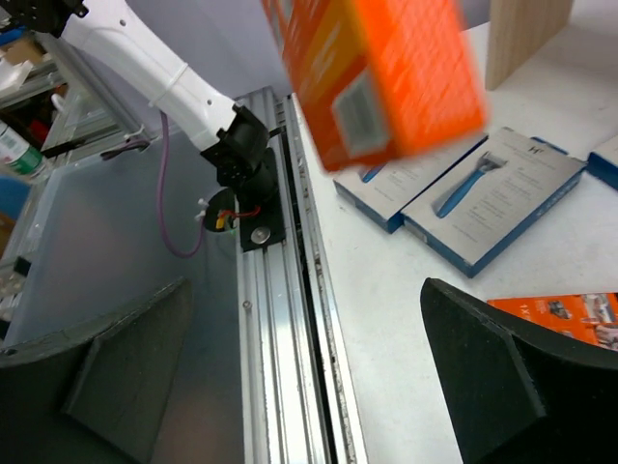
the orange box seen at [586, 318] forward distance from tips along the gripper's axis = 8 cm
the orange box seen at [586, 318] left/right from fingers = 27 cm right
